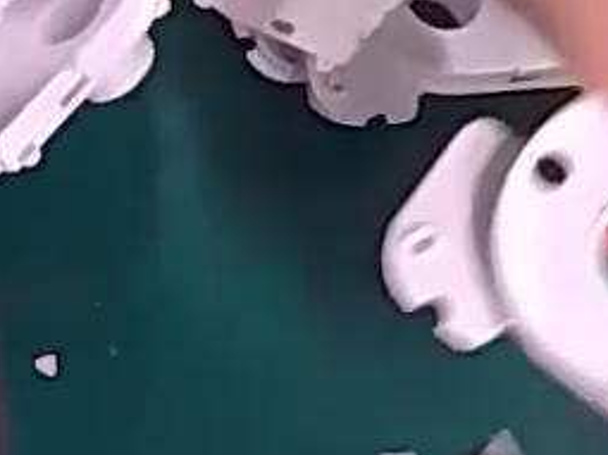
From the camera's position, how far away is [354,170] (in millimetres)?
404

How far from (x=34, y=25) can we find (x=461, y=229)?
0.17 meters

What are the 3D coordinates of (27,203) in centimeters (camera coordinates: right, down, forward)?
(-8.1, -0.7, 39.8)

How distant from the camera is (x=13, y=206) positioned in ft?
1.30

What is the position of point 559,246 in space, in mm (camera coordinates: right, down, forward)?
(53, 4, 284)

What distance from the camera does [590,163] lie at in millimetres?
284

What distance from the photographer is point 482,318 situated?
28.8 cm

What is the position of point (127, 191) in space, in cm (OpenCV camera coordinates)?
(-5.2, -1.1, 40.0)

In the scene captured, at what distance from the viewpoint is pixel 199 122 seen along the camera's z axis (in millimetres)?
401

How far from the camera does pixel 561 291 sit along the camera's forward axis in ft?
0.93

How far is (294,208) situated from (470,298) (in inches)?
4.77

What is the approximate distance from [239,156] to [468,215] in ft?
0.41

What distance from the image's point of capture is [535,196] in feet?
0.94

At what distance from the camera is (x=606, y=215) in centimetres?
28.5

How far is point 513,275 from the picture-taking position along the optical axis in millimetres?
285
